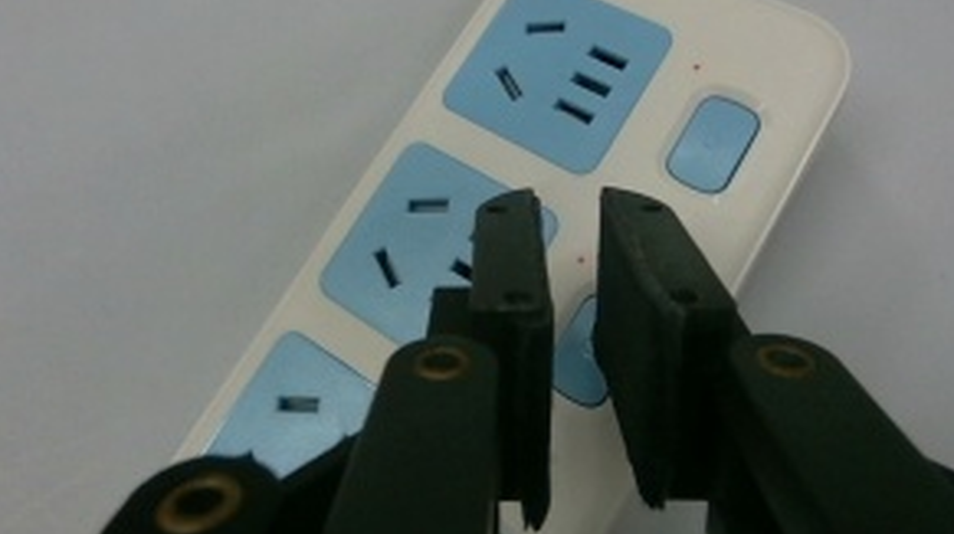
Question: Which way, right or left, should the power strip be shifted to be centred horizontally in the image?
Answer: Left.

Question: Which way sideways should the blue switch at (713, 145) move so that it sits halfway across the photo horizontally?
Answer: Left.

